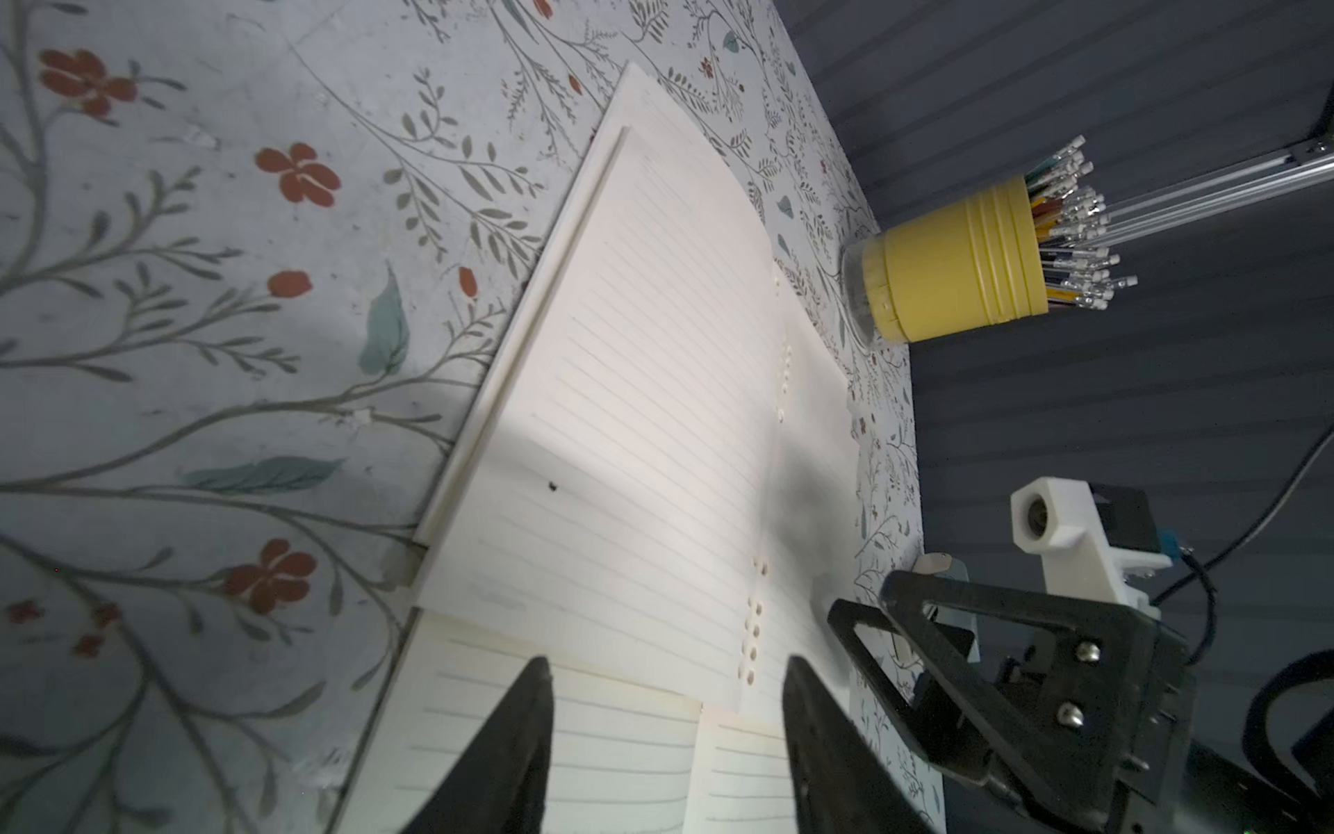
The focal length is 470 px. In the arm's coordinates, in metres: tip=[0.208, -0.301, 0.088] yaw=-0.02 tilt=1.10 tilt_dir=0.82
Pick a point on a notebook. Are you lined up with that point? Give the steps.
Notebook: pixel (636, 531)
Spot straight below the gripper: (471, 640)
Gap right in the picture ≈ 0.056 m
Gap up in the picture ≈ 0.030 m
Picture right, in the arm's axes = (cos(yaw), sin(yaw)) = (cos(-0.02), sin(-0.02)) = (1.000, -0.020)
Picture up, in the arm's axes = (-sin(yaw), cos(yaw)) = (0.020, 1.000)
Move = gap right * picture right + gap up * picture up = 0.056 * (1.000, -0.020) + 0.030 * (0.020, 1.000) = (0.057, 0.029) m
Goal = tip + move = (0.208, -0.301) + (0.057, 0.029) = (0.265, -0.272) m
Length of the move = sqrt(0.057^2 + 0.029^2) = 0.064 m
Lined up (within 0.02 m)? 0.064 >= 0.02, so no
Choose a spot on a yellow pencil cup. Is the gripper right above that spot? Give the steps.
Yellow pencil cup: pixel (947, 273)
Spot straight below the gripper: (471, 640)
Gap right in the picture ≈ 0.359 m
Gap up in the picture ≈ 0.242 m
Picture right, in the arm's axes = (cos(yaw), sin(yaw)) = (cos(-0.02), sin(-0.02)) = (1.000, -0.020)
Picture up, in the arm's axes = (-sin(yaw), cos(yaw)) = (0.020, 1.000)
Move = gap right * picture right + gap up * picture up = 0.359 * (1.000, -0.020) + 0.242 * (0.020, 1.000) = (0.364, 0.235) m
Goal = tip + move = (0.208, -0.301) + (0.364, 0.235) = (0.572, -0.066) m
Length of the move = sqrt(0.364^2 + 0.235^2) = 0.433 m
Lined up (within 0.02 m)? 0.433 >= 0.02, so no
